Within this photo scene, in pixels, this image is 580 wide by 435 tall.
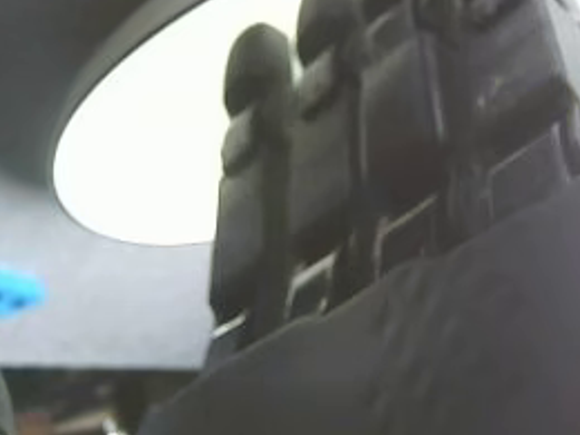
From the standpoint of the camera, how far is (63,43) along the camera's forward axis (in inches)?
8.47

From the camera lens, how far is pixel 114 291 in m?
0.42

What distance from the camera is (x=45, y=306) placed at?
40.3cm

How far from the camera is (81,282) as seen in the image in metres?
0.39

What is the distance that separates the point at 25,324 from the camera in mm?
414
